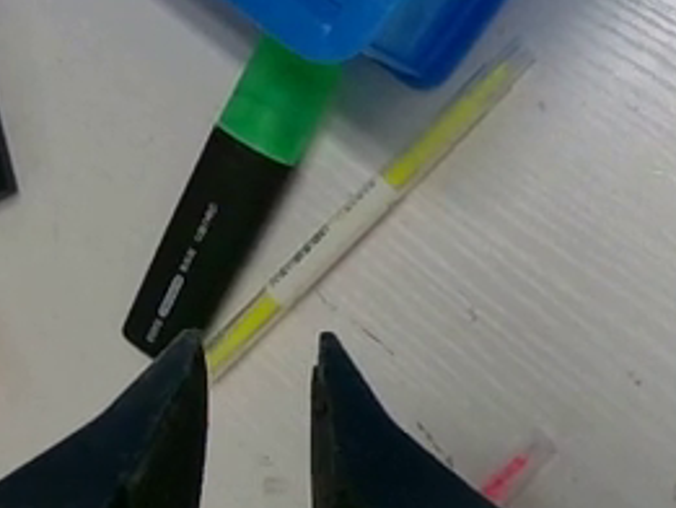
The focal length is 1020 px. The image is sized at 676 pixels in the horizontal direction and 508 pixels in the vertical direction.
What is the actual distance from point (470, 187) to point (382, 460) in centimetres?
19.4

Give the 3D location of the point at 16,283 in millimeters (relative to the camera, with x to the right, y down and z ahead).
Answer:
(-108, 10, 338)

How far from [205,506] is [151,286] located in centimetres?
7.1

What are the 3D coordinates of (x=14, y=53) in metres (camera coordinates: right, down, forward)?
(-0.109, -0.068, 0.336)

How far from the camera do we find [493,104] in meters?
0.282

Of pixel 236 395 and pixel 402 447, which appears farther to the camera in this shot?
pixel 236 395

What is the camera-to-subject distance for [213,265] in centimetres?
30.0

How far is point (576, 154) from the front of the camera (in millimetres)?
276

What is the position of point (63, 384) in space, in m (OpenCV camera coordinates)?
(-0.091, 0.043, 0.332)

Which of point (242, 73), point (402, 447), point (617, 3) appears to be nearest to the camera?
point (402, 447)

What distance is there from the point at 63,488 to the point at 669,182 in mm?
214

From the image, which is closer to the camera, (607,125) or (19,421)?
(607,125)

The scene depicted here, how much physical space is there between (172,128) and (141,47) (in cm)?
2.8

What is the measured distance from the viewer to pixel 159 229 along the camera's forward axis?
319 mm

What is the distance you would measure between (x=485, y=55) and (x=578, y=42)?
2.5 cm

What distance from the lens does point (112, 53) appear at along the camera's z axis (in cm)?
32.3

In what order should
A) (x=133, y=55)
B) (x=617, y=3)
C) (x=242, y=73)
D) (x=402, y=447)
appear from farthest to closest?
(x=133, y=55)
(x=242, y=73)
(x=617, y=3)
(x=402, y=447)

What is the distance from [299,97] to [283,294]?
59 mm

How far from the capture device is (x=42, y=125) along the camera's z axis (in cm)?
33.3

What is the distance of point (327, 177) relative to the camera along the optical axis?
29.9 centimetres

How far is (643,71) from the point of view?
269 millimetres

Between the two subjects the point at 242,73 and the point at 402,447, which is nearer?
the point at 402,447

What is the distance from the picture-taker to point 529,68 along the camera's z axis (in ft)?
0.916
